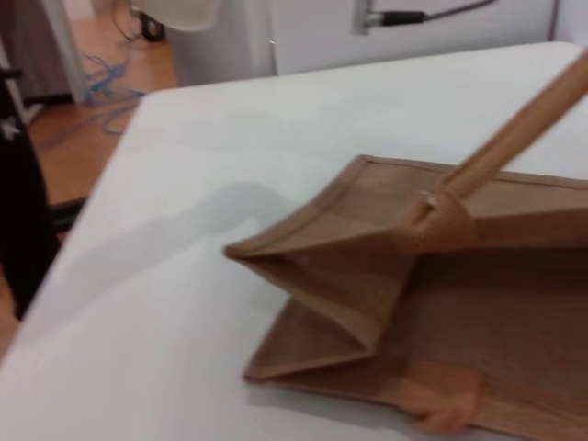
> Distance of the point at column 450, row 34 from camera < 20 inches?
No.
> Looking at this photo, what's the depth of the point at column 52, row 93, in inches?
111.3 inches.
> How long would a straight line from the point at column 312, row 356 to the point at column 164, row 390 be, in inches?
3.4 inches.
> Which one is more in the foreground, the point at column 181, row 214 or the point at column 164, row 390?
The point at column 164, row 390.
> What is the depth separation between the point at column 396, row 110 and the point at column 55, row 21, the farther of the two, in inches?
80.2 inches.
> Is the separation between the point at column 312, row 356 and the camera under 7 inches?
No.
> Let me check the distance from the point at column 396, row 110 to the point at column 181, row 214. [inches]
11.1 inches.
